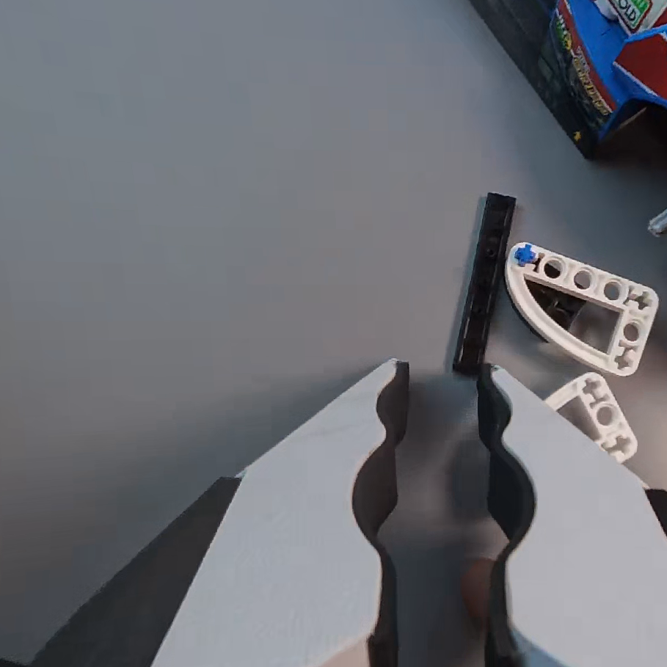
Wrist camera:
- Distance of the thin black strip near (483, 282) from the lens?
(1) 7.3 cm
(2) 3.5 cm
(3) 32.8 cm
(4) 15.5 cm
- 4
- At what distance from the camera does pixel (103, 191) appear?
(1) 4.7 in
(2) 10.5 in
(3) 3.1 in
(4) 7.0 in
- 4
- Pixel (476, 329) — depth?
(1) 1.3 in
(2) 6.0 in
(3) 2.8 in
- 2
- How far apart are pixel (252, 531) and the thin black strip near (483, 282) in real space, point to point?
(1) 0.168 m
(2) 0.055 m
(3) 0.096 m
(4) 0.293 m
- 3
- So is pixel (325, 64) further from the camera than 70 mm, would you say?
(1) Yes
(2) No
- 1
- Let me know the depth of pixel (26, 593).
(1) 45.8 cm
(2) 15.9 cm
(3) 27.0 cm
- 2
